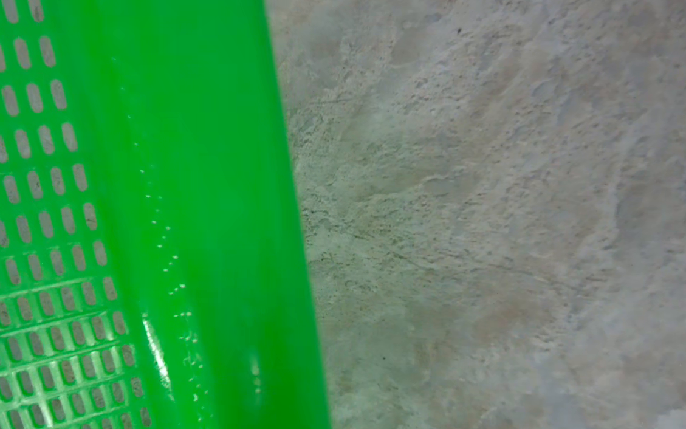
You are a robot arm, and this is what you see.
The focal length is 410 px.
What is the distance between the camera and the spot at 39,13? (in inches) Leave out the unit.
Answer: 4.8
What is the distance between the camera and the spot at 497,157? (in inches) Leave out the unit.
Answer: 6.3
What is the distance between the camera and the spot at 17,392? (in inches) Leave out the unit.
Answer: 5.0
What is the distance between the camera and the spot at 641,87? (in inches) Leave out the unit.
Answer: 6.0
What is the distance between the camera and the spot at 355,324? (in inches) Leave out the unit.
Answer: 6.4
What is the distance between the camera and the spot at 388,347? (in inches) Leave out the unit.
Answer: 6.3
